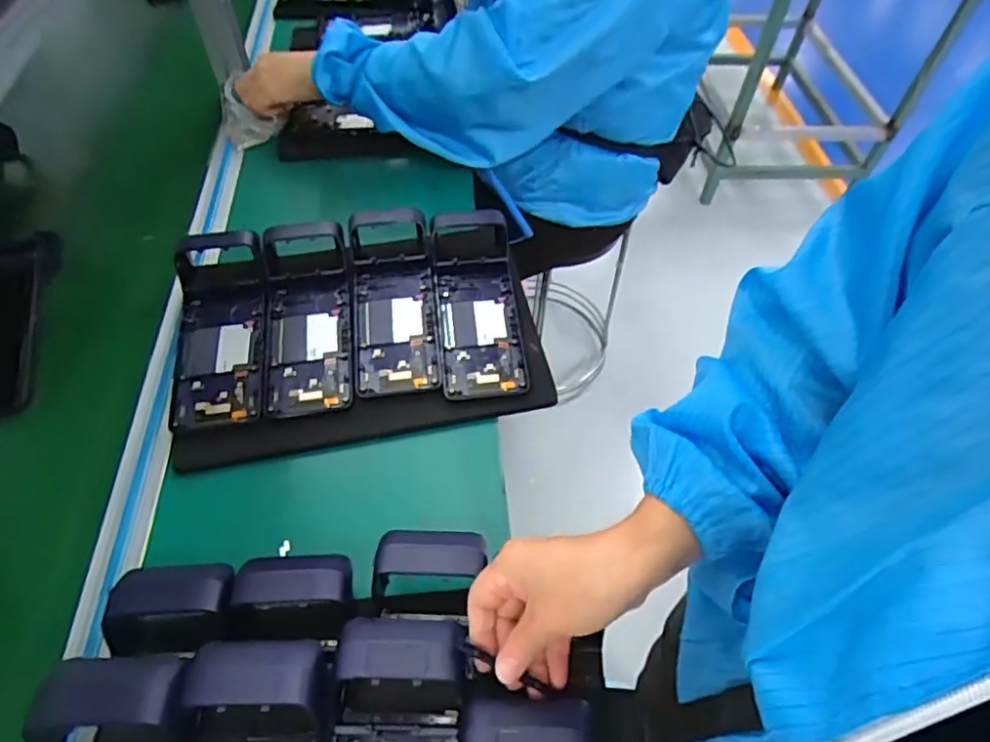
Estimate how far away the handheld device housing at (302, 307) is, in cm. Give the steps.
Edges: (309, 222), (310, 415)
Real size ≈ 18.9 cm
Size in pixels = sqrt((310 - 309)^2 + (415 - 222)^2) = 193 px
Focal length ≈ 610 px
Depth = focal length * real size / size in pixels = 610 * 18.9 / 193 = 59.7 cm
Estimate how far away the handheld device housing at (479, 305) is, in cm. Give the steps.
Edges: (468, 211), (486, 398)
Real size ≈ 18.7 cm
Size in pixels = sqrt((486 - 468)^2 + (398 - 211)^2) = 188 px
Depth = focal length * real size / size in pixels = 610 * 18.7 / 188 = 60.7 cm
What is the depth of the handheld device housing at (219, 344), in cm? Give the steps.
Edges: (221, 232), (216, 426)
Real size ≈ 18.8 cm
Size in pixels = sqrt((221 - 216)^2 + (426 - 232)^2) = 194 px
Depth = focal length * real size / size in pixels = 610 * 18.8 / 194 = 59.1 cm
